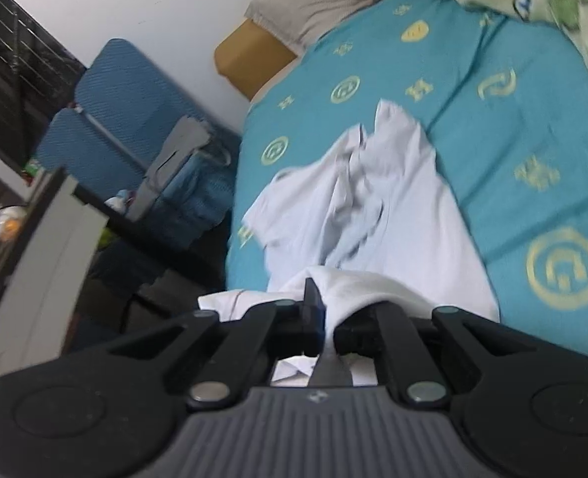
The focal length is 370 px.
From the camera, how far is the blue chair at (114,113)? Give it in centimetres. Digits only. 132.8
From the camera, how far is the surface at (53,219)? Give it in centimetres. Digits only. 73.5
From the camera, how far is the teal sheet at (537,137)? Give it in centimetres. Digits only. 36.7
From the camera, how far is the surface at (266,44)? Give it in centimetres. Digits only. 107.7
